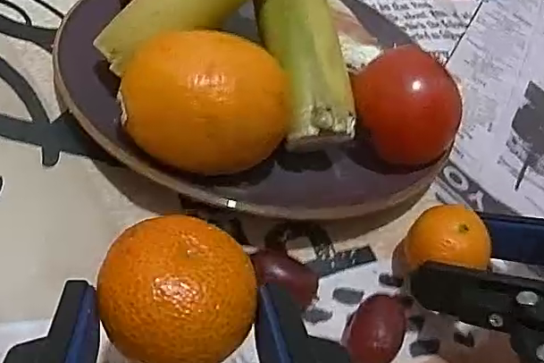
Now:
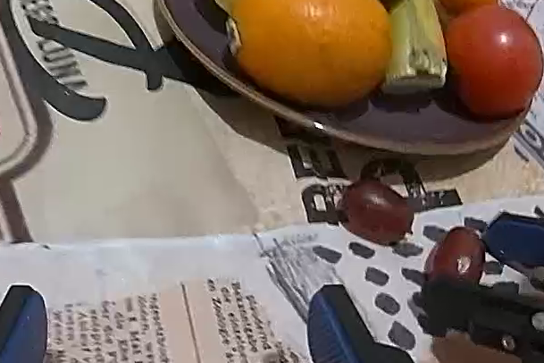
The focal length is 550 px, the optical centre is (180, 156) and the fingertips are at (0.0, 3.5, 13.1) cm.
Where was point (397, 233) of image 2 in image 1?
[302, 301]
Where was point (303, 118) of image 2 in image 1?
[197, 191]
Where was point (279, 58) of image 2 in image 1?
[165, 131]
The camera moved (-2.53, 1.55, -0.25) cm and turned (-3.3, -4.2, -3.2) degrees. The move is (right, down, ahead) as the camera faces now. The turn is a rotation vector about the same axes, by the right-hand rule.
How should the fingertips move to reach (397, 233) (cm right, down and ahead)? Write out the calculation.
Match in image 1: (302, 301)
Lens distortion: too large to triangulate
Depth by eye ≈ 18.7 cm
Right of the camera ≈ 7.9 cm
Down from the camera ≈ 2.8 cm
From the fingertips = (right, down, depth) − fingertips = (7.9, 2.8, 18.7) − (0.0, 3.5, 13.1) = (7.9, -0.7, 5.6) cm
Is that point where the fingertips would close? no
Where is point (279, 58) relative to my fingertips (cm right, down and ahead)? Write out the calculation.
Match in image 1: (165, 131)
Lens distortion: small
Corrected for the turn = (165, 131) rotated by (3.3, 4.2, 3.2) degrees = (208, 99)
Shift in x = 208 − 279 = -71 px
Pixels from centre = 208 − 180 = 28 px
Depth = (focal length × move right − pixels from centre × move ahead) / shift = (550 × (-2.53) − 28 × (-0.25)) / (-71) = (-1391.5 − (-7)) / (-71) = -1384.5 / (-71) = 19.5 cm
Right of the camera = (x − centre x) × depth / focal length = (279 − 180) × 19.5 / 550 = 3.5 cm
Down from the camera = (y − centre y) × depth / focal length = (58 − 156) × 19.5 / 550 = -3.5 cm
From the fingertips = (right, down, depth) − fingertips = (3.5, -3.5, 19.5) − (0.0, 3.5, 13.1) = (3.5, -7.0, 6.4) cm
Is that point where the fingertips would close? no
